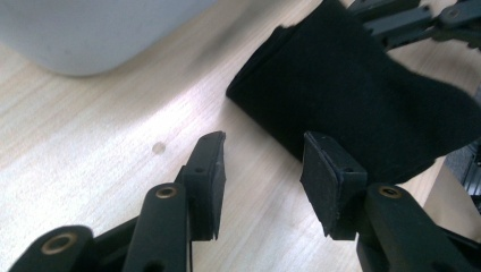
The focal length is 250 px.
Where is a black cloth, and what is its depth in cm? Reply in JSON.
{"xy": [319, 82], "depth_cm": 12.2}
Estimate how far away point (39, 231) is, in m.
0.105
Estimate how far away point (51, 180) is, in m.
0.109
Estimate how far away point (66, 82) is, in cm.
11.9
